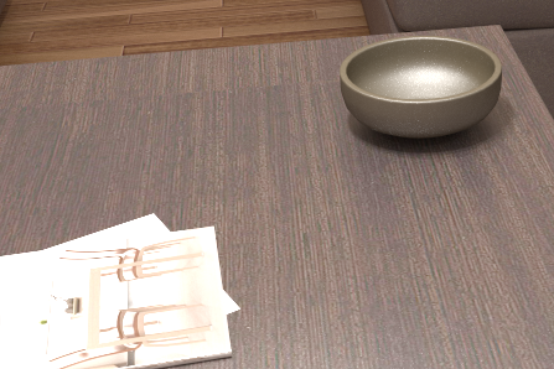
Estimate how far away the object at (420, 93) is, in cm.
150.4
